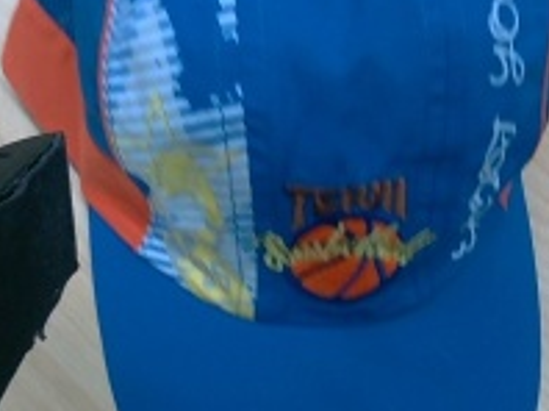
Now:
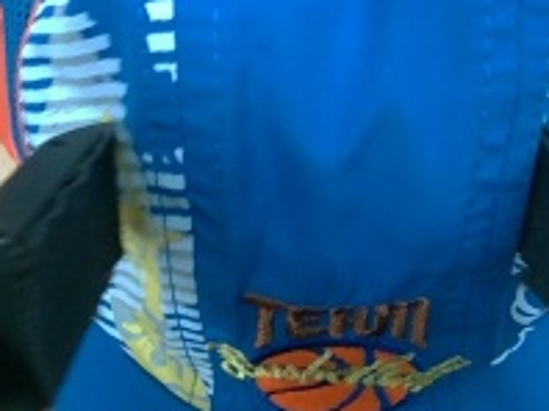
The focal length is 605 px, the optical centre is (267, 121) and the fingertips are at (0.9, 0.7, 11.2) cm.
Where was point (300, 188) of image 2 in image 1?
[321, 101]
